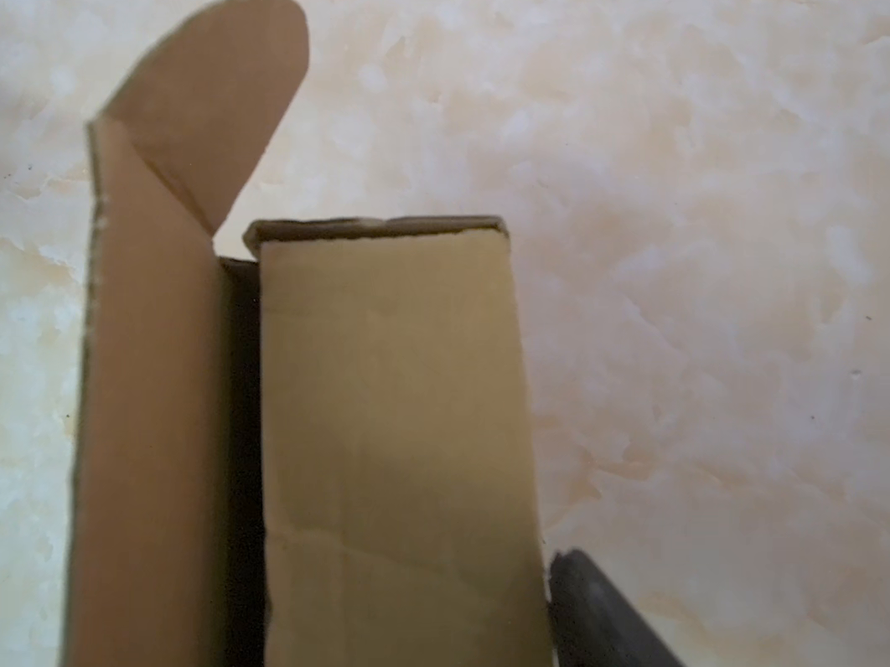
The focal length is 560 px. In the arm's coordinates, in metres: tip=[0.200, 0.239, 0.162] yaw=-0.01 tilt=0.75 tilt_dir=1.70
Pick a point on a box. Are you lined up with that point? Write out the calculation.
Box: pixel (367, 448)
Going straight down, the gripper lands at: (407, 495)
Offset right in the image ≈ 0.004 m
Offset up in the image ≈ 0.021 m
Image right, in the arm's axes = (cos(yaw), sin(yaw)) = (cos(-0.01), sin(-0.01)) = (1.000, -0.010)
Image up, in the arm's axes = (-sin(yaw), cos(yaw)) = (0.010, 1.000)
Move = offset right * image right + offset up * image up = 0.004 * (1.000, -0.010) + 0.021 * (0.010, 1.000) = (0.004, 0.021) m
Target = tip + move = (0.200, 0.239) + (0.004, 0.021) = (0.204, 0.260) m
Length of the move = sqrt(0.004^2 + 0.021^2) = 0.021 m
Lined up (within 0.02 m)? 0.021 >= 0.02, so no
